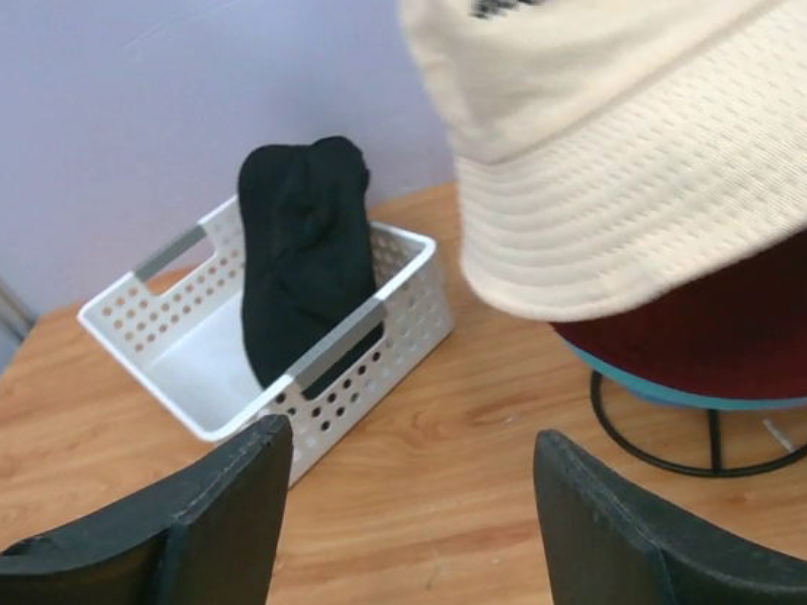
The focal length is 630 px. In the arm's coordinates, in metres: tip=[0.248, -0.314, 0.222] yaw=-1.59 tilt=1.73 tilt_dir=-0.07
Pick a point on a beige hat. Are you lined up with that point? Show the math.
Beige hat: pixel (674, 124)
Going straight down, the gripper lands: below the picture
Offset right in the picture ≈ 0.082 m
Offset up in the picture ≈ 0.074 m
Picture right, in the arm's axes = (cos(yaw), sin(yaw)) = (cos(-1.59), sin(-1.59)) = (-0.019, -1.000)
Picture up, in the arm's axes = (-sin(yaw), cos(yaw)) = (1.000, -0.019)
Move = offset right × picture right + offset up × picture up = 0.082 × (-0.019, -1.000) + 0.074 × (1.000, -0.019) = (0.072, -0.083) m
Target = tip + move = (0.248, -0.314) + (0.072, -0.083) = (0.320, -0.397) m
Distance to move = √(0.072² + (-0.083)²) = 0.110 m
Lined up (within 0.02 m)? 0.110 ≥ 0.02, so no
